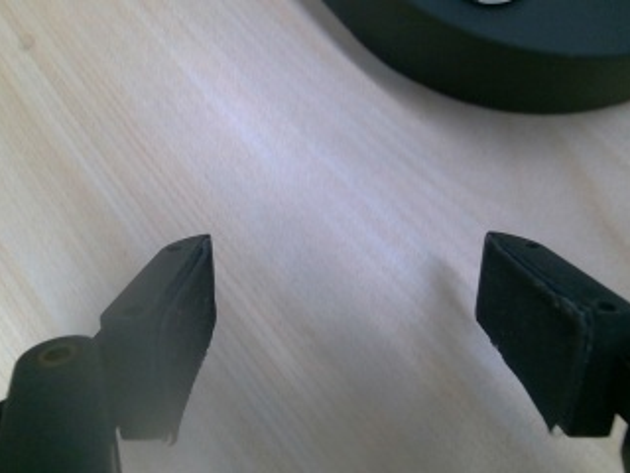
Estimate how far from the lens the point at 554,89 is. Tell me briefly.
Roughly 11.8 centimetres from the viewpoint.

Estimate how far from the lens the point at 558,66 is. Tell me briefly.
Roughly 10.8 centimetres from the viewpoint.

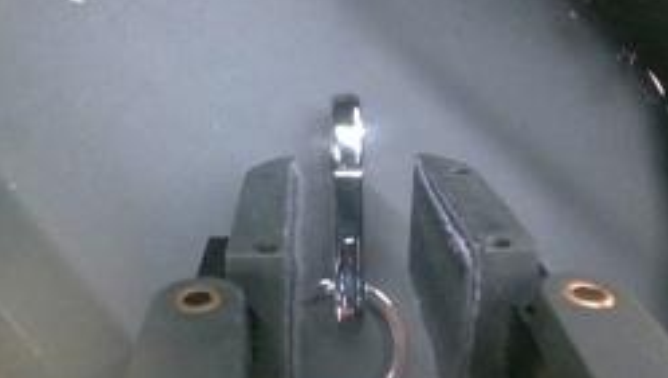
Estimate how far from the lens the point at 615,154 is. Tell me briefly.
Roughly 14.1 centimetres from the viewpoint.

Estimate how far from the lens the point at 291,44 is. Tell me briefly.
Roughly 13.5 centimetres from the viewpoint.

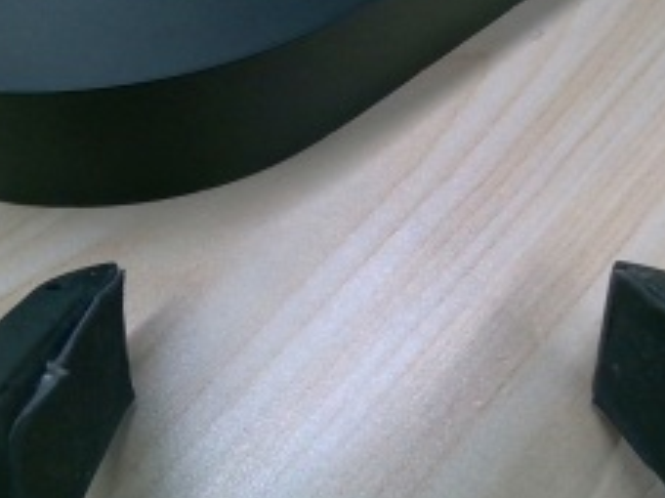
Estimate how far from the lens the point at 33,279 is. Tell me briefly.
Roughly 14.0 centimetres from the viewpoint.

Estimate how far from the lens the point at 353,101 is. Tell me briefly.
Roughly 15.8 centimetres from the viewpoint.

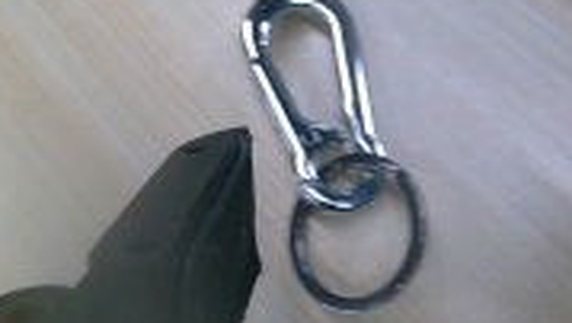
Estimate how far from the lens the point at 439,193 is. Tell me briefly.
Roughly 13.7 centimetres from the viewpoint.

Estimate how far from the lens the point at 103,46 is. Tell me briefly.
Roughly 15.9 centimetres from the viewpoint.

